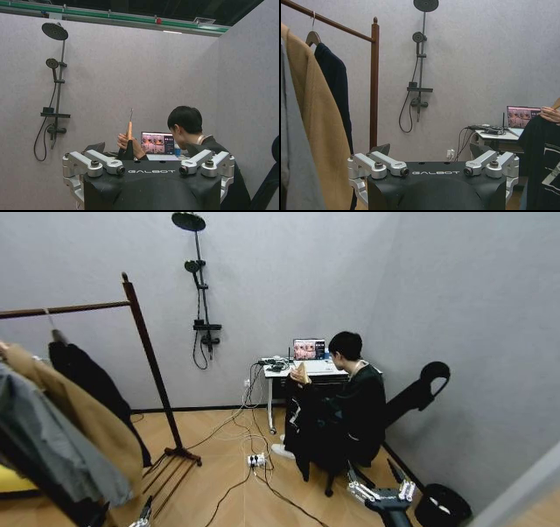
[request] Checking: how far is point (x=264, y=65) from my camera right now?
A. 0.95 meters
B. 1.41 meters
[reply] B.
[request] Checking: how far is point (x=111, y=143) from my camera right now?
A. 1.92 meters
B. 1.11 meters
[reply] A.
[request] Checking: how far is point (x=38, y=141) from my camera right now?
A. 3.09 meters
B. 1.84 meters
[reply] B.
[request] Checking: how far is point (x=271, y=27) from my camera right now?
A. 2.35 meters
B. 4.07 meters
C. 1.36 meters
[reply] C.
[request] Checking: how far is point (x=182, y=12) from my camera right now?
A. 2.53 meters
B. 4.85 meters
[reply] B.
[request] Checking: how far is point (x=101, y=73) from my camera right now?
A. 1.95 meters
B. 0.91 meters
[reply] A.
